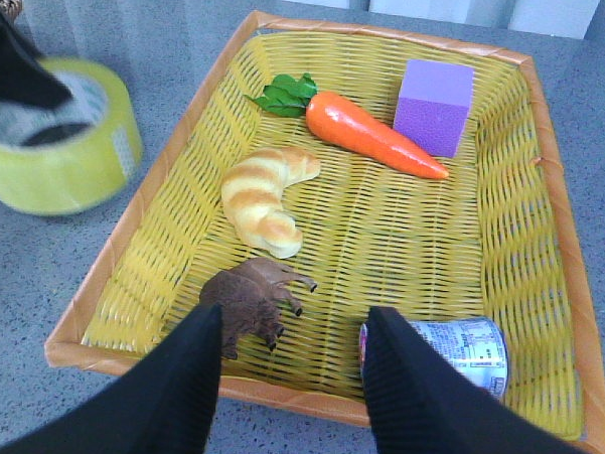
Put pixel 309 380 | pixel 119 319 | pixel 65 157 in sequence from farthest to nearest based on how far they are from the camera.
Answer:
1. pixel 65 157
2. pixel 309 380
3. pixel 119 319

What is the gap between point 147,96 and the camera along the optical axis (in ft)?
1.663

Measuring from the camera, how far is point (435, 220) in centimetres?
40.7

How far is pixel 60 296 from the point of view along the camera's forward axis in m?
0.352

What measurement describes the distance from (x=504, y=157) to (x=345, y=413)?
0.276 m

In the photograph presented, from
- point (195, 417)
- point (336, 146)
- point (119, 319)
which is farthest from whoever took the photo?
point (336, 146)

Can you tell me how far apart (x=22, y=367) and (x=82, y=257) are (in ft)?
0.290

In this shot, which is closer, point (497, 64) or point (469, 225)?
point (469, 225)

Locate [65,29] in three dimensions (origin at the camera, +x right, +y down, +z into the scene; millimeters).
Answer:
(-279, -232, 583)

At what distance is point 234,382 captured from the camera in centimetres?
24.4

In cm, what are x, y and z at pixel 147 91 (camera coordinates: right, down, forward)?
(-16.1, -14.1, 51.3)

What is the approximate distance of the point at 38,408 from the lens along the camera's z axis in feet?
0.991

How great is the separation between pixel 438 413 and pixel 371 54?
1.529 ft

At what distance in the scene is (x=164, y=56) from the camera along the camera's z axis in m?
0.556

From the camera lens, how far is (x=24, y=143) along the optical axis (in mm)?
412

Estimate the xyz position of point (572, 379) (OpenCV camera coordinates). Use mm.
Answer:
(143, 81, 265)

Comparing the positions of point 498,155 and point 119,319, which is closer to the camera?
point 119,319

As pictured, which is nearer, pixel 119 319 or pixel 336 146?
pixel 119 319

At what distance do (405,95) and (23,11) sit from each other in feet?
1.612

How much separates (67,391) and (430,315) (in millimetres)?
242

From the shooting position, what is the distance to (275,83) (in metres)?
0.472

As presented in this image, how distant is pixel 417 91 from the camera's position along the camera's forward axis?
1.409 feet

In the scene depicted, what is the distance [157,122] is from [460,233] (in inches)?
11.84
